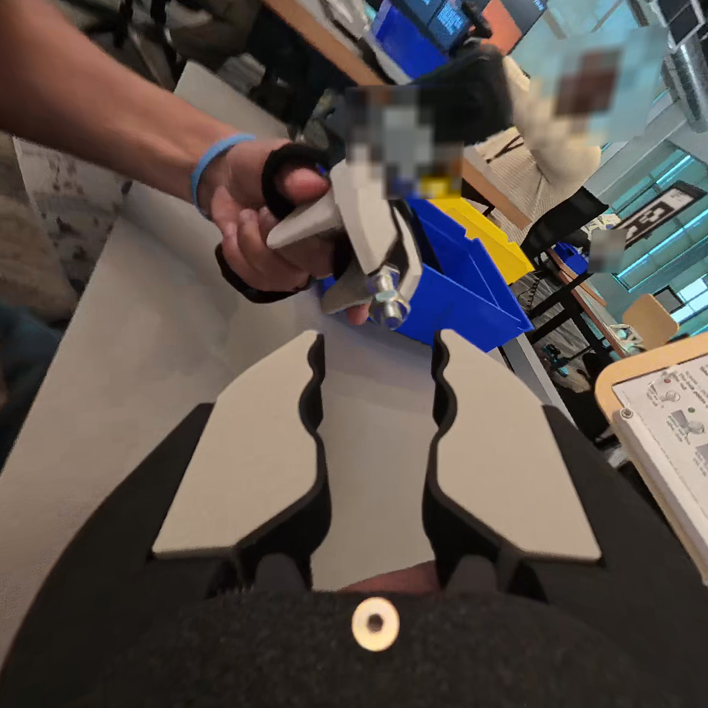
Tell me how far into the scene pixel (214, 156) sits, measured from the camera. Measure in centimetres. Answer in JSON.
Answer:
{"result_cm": 27.1}
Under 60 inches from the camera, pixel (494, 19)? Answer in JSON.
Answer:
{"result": false}
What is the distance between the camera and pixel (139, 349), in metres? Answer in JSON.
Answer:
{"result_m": 0.257}
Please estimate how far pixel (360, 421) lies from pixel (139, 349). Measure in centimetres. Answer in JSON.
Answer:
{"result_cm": 17.9}
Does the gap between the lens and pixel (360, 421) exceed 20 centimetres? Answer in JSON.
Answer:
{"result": true}
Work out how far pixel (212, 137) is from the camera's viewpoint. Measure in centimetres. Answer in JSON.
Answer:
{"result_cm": 28.3}
